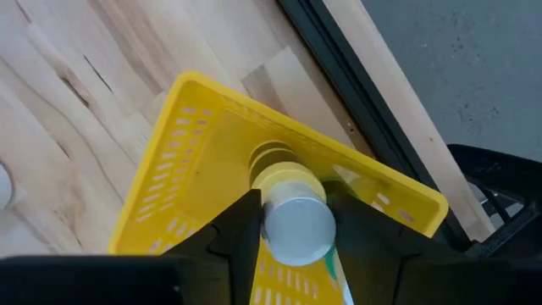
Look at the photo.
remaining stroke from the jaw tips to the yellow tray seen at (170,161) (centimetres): 5.4
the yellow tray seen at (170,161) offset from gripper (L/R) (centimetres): left: 7.0
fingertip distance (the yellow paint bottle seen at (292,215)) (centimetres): 1.9
